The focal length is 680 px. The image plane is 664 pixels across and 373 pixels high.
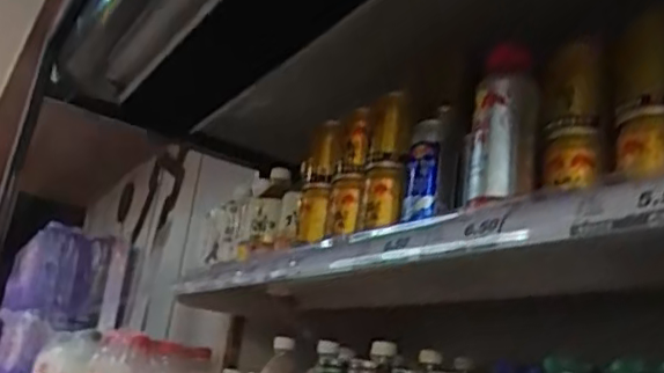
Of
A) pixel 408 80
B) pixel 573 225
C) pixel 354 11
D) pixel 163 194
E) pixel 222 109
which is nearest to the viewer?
pixel 573 225

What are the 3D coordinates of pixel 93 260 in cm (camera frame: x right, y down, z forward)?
(-72.9, 22.4, 208.9)

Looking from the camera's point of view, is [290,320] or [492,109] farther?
[290,320]

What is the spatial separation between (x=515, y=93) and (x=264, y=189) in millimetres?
532

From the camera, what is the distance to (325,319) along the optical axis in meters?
1.195

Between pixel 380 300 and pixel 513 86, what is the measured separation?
50.4 centimetres

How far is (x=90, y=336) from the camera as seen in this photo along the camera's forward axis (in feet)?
5.025

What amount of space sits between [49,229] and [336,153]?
175.2 centimetres

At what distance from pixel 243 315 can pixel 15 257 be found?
5.666ft

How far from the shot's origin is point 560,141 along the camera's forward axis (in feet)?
2.025

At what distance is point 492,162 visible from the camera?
0.617m

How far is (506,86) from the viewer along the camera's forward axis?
25.05 inches

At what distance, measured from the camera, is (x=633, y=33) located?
1.941 ft

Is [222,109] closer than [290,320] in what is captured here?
Yes

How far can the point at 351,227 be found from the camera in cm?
78.5

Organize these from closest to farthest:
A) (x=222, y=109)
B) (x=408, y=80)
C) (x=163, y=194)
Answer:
(x=408, y=80) < (x=222, y=109) < (x=163, y=194)

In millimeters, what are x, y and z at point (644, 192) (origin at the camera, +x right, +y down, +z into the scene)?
(192, 4, 419)

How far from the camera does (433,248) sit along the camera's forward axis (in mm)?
600

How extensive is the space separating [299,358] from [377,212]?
387mm

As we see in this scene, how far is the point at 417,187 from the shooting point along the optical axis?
72.2 centimetres

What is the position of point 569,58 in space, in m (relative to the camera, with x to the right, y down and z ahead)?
(0.220, -0.118, 0.633)

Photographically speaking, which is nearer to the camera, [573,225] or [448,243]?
[573,225]

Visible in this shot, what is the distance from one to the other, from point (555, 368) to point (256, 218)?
552mm
